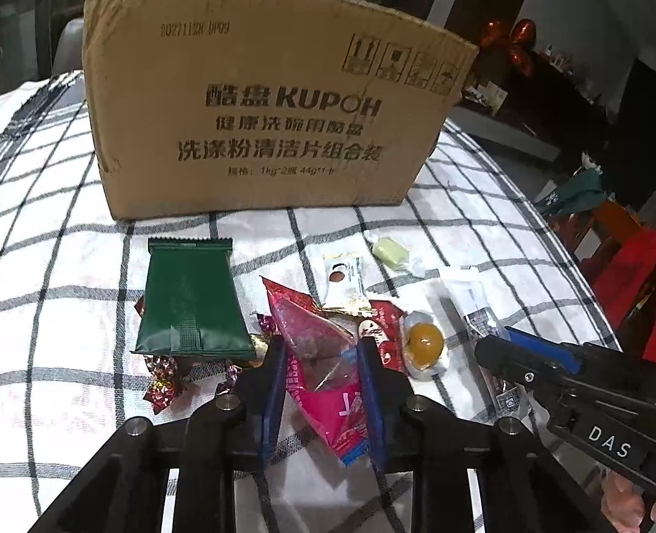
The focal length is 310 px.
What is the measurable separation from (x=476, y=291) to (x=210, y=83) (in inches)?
7.57

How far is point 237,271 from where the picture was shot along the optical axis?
0.181 m

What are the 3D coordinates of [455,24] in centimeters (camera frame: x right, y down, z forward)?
(98.7, -184.7, 169.1)

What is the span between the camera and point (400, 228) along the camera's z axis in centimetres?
24.6

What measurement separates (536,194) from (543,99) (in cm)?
106.4

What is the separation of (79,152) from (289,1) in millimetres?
248

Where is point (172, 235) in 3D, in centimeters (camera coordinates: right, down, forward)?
(-10.2, -2.0, 18.4)

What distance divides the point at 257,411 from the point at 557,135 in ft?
12.465

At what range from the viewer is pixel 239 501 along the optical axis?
104 millimetres

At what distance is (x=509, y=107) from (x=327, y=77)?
3004mm

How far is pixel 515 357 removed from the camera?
0.129 meters

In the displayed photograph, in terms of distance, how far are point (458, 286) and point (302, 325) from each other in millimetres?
110

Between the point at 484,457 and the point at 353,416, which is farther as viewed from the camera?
the point at 353,416

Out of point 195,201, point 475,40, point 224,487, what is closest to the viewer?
point 224,487

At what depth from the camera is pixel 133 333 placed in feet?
0.455

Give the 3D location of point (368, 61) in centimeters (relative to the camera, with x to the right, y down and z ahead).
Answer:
(2.3, -11.3, 14.3)

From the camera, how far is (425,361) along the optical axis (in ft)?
0.545

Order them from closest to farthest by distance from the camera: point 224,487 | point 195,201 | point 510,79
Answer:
point 224,487, point 195,201, point 510,79

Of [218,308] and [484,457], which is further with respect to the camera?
[218,308]

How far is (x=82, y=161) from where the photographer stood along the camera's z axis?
0.676ft

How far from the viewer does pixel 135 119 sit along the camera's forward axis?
0.412ft

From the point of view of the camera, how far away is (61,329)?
12.4 centimetres
